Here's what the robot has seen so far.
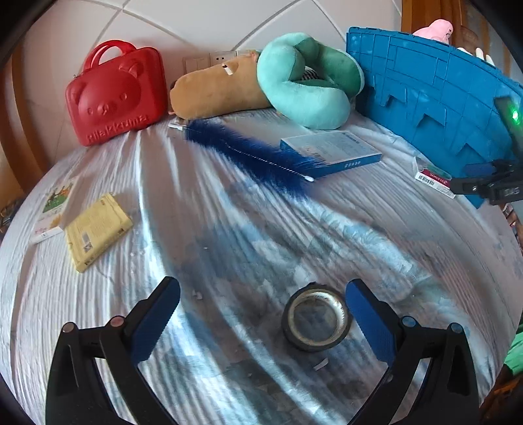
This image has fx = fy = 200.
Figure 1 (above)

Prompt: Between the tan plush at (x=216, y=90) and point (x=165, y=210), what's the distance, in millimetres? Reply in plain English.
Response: Point (x=165, y=210) lies at a distance from the tan plush at (x=216, y=90) of about 326mm.

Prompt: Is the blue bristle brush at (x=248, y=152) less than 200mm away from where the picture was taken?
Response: nope

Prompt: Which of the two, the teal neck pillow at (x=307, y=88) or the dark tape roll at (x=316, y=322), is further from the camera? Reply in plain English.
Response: Between the dark tape roll at (x=316, y=322) and the teal neck pillow at (x=307, y=88), the one that lies farther from the camera is the teal neck pillow.

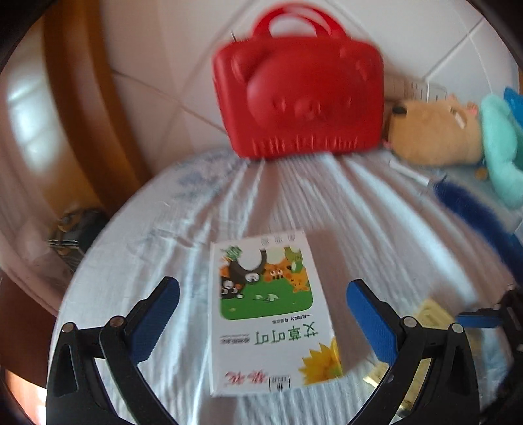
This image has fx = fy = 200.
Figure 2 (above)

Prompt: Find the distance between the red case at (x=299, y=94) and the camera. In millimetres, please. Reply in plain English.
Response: The image puts the red case at (x=299, y=94) at a depth of 255mm.

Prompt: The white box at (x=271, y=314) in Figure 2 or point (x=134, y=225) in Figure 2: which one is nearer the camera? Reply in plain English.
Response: When the white box at (x=271, y=314) in Figure 2 and point (x=134, y=225) in Figure 2 are compared by distance to the camera, the closer is the white box at (x=271, y=314) in Figure 2.

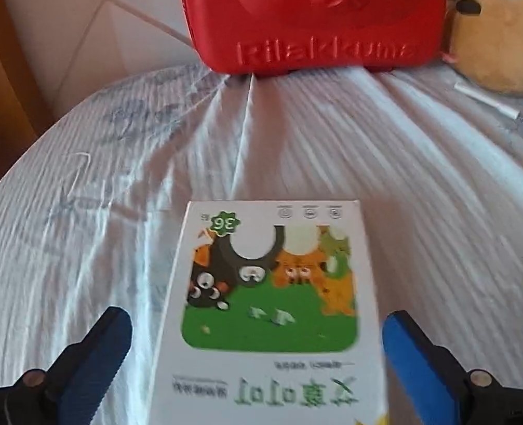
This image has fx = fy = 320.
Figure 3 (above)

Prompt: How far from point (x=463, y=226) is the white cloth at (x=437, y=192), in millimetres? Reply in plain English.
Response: The direct distance between the white cloth at (x=437, y=192) and point (x=463, y=226) works out to 32mm.

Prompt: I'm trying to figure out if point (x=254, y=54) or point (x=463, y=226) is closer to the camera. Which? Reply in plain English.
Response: Weighing point (x=254, y=54) against point (x=463, y=226) for camera distance, the nearer is point (x=463, y=226).

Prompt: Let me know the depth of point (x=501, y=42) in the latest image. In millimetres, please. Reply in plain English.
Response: In camera coordinates, point (x=501, y=42) in the latest image has a depth of 259mm.

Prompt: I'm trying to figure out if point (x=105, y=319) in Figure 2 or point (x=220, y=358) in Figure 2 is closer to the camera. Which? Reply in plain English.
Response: Comparing point (x=105, y=319) in Figure 2 with point (x=220, y=358) in Figure 2, the nearer to the camera is point (x=220, y=358) in Figure 2.

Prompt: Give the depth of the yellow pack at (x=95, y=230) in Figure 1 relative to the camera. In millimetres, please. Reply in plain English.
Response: From the lens, the yellow pack at (x=95, y=230) in Figure 1 is about 200mm away.

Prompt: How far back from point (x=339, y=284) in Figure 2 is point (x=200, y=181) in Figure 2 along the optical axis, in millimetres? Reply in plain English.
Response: From the viewpoint, point (x=200, y=181) in Figure 2 is farther than point (x=339, y=284) in Figure 2 by approximately 172mm.

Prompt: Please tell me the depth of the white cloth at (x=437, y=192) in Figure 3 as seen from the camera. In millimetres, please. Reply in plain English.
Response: Looking through the camera, the white cloth at (x=437, y=192) in Figure 3 is about 198mm away.

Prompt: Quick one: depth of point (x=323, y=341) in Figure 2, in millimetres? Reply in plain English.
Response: The distance between the lens and point (x=323, y=341) in Figure 2 is 135mm.

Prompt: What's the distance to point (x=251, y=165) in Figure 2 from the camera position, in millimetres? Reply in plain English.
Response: The distance between the lens and point (x=251, y=165) in Figure 2 is 358mm.

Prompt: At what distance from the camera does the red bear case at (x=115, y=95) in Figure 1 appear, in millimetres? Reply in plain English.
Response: The distance from the camera to the red bear case at (x=115, y=95) in Figure 1 is 325mm.

